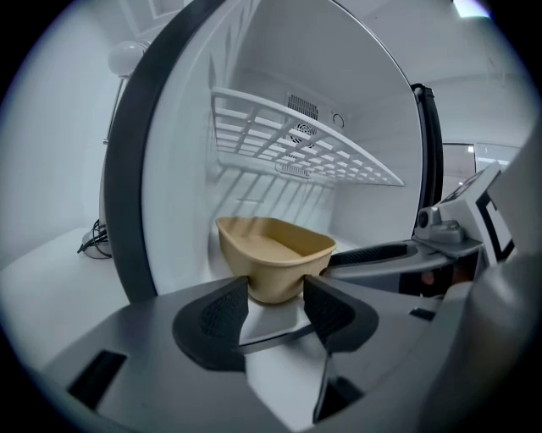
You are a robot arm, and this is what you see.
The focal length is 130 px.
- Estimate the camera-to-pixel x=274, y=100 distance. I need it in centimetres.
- 23.0 cm.
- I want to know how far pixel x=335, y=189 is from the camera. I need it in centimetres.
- 35.0 cm.
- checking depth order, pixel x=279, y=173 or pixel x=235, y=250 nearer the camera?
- Pixel x=235, y=250.
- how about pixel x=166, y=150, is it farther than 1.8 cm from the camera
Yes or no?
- Yes.
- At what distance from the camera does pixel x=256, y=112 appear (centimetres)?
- 8.7 cm.
